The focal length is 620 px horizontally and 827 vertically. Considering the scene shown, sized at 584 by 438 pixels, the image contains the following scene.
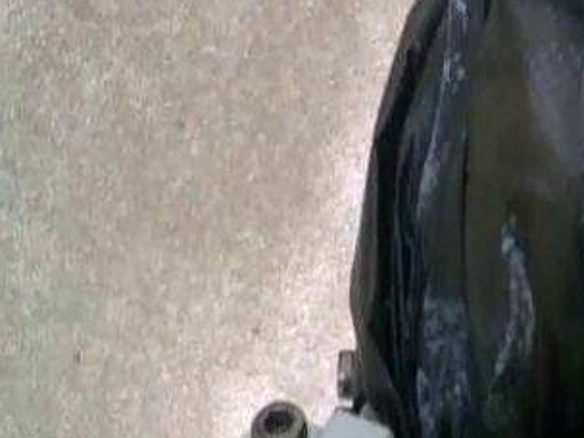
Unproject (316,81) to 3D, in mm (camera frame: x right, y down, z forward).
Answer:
(24, -94, 576)

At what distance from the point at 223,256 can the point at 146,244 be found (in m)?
0.071

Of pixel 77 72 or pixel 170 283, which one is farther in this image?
pixel 170 283

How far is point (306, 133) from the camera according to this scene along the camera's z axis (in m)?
0.581

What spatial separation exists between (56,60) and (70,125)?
3.4cm

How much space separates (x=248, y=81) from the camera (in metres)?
0.534

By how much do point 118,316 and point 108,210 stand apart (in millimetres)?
65

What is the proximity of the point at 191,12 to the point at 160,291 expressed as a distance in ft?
0.550

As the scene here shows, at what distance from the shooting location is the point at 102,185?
48.1cm

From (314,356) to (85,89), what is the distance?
1.001ft

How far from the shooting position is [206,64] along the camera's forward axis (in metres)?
0.509

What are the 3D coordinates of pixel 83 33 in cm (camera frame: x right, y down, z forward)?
(-13.9, -9.4, 45.1)

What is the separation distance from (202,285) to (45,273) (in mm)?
127

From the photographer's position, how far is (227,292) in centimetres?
56.8

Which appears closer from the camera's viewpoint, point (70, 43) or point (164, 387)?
point (70, 43)

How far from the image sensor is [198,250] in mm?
541

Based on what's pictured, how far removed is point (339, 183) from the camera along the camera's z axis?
0.619 meters

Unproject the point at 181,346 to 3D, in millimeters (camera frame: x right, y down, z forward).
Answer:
(-91, 83, 550)

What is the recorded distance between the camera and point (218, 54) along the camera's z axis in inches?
20.18

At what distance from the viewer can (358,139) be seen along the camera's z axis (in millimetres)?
621
